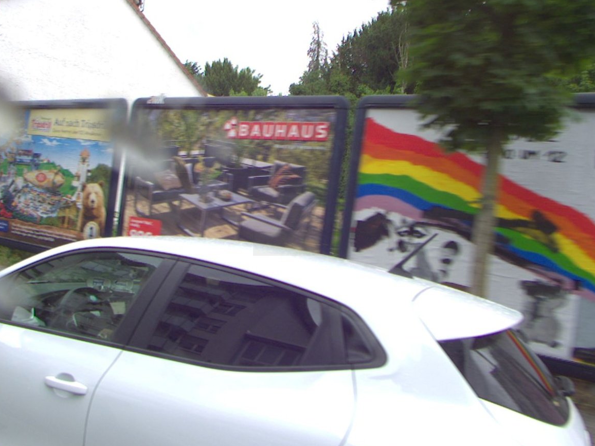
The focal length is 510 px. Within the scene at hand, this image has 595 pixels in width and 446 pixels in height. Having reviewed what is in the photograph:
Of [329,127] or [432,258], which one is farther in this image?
[329,127]

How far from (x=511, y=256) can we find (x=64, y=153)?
759cm

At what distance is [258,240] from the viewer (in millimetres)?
7153

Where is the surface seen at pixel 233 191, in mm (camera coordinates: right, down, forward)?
(-953, -448, 7361)

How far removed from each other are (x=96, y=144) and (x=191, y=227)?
2573 mm

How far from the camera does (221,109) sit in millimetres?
7545

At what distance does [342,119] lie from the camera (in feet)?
21.9

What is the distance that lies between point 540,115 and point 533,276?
2243 mm

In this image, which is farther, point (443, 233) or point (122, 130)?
point (122, 130)

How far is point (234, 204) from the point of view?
737 centimetres

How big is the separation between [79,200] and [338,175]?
494 centimetres

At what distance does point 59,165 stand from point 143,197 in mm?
2261

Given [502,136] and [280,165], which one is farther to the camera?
[280,165]

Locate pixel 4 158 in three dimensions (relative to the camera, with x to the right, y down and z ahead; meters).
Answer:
(-6.01, -1.28, 9.92)

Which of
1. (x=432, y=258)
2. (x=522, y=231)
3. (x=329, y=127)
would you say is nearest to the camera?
(x=522, y=231)

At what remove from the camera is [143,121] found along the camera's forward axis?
8226 millimetres

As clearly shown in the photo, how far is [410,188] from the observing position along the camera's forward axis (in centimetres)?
630

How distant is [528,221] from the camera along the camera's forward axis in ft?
19.0

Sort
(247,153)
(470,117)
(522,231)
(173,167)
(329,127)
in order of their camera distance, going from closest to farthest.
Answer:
(470,117)
(522,231)
(329,127)
(247,153)
(173,167)

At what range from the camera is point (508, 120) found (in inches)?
164

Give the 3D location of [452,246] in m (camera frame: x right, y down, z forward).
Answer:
(1.77, 0.27, 6.07)

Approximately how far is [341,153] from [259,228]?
5.07ft

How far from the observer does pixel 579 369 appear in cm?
544
